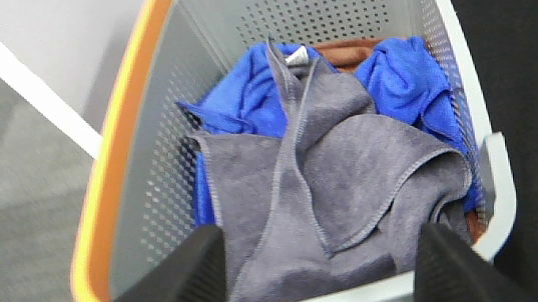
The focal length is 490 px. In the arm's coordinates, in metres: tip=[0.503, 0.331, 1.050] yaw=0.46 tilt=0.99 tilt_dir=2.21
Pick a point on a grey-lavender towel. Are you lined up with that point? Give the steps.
Grey-lavender towel: at (341, 196)
Spot straight below the gripper: below the image
Error right in the image ≈ -0.039 m
Error up in the image ≈ 0.133 m
Image right, in the arm's axes = (cos(yaw), sin(yaw)) = (cos(0.46), sin(0.46)) = (0.896, 0.444)
Image up, in the arm's axes = (-sin(yaw), cos(yaw)) = (-0.444, 0.896)
Move = error right × image right + error up × image up = -0.039 × (0.896, 0.444) + 0.133 × (-0.444, 0.896) = (-0.094, 0.102) m
New position = tip + move = (0.503, 0.331) + (-0.094, 0.102) = (0.409, 0.433) m
Distance to move = √((-0.094)² + 0.102²) = 0.139 m
Lined up (within 0.02 m)? 0.139 ≥ 0.02, so no
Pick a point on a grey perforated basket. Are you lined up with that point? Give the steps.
Grey perforated basket: at (456, 62)
Spot straight below the gripper: below the image
Error right in the image ≈ 0.060 m
Error up in the image ≈ 0.205 m
Image right, in the arm's axes = (cos(yaw), sin(yaw)) = (cos(0.46), sin(0.46)) = (0.896, 0.444)
Image up, in the arm's axes = (-sin(yaw), cos(yaw)) = (-0.444, 0.896)
Move = error right × image right + error up × image up = 0.060 × (0.896, 0.444) + 0.205 × (-0.444, 0.896) = (-0.037, 0.210) m
New position = tip + move = (0.503, 0.331) + (-0.037, 0.210) = (0.466, 0.541) m
Distance to move = √((-0.037)² + 0.210²) = 0.213 m
Lined up (within 0.02 m)? 0.213 ≥ 0.02, so no
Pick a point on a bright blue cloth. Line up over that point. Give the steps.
Bright blue cloth: at (250, 96)
Spot straight below the gripper: below the image
Error right in the image ≈ -0.135 m
Error up in the image ≈ 0.271 m
Image right, in the arm's axes = (cos(yaw), sin(yaw)) = (cos(0.46), sin(0.46)) = (0.896, 0.444)
Image up, in the arm's axes = (-sin(yaw), cos(yaw)) = (-0.444, 0.896)
Move = error right × image right + error up × image up = -0.135 × (0.896, 0.444) + 0.271 × (-0.444, 0.896) = (-0.241, 0.183) m
New position = tip + move = (0.503, 0.331) + (-0.241, 0.183) = (0.262, 0.514) m
Distance to move = √((-0.241)² + 0.183²) = 0.303 m
Lined up already (within 0.02 m)? 0.303 ≥ 0.02, so no
